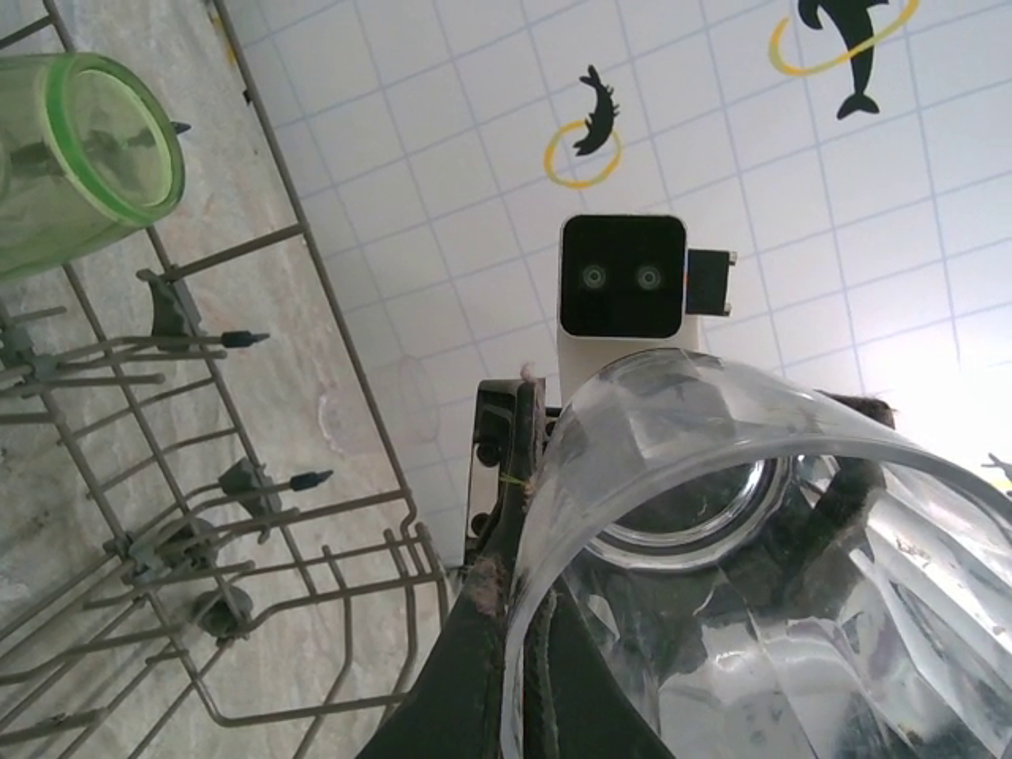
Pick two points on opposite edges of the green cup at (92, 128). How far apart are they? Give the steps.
True size ≈ 7.3 cm
Edge pixels: (92, 52), (92, 252)
Size in pixels = 252 - 52 = 200 px
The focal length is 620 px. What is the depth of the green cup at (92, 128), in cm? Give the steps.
Depth = focal length * true size / size in pixels = 620 * 7.3 / 200 = 22.6 cm
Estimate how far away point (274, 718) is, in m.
0.367
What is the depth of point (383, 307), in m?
0.727
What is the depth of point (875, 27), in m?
0.575
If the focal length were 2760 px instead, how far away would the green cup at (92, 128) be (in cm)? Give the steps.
Depth = focal length * true size / size in pixels = 2760 * 7.3 / 200 = 100.7 cm
